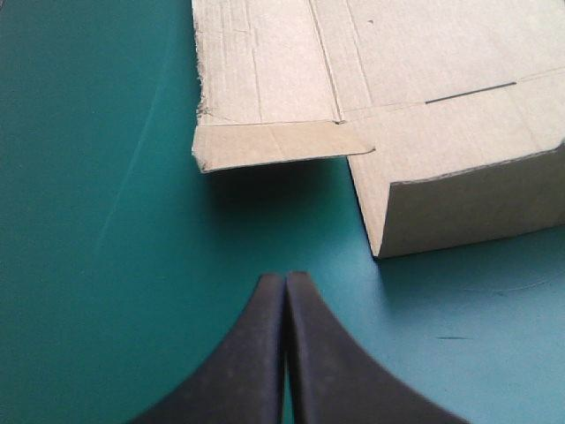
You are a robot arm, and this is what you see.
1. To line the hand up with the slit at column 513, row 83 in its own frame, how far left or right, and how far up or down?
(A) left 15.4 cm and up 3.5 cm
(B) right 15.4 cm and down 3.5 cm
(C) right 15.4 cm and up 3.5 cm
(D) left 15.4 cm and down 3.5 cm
(C) right 15.4 cm and up 3.5 cm
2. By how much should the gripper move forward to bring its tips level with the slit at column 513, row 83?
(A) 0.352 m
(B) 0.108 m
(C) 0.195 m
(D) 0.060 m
(C) 0.195 m
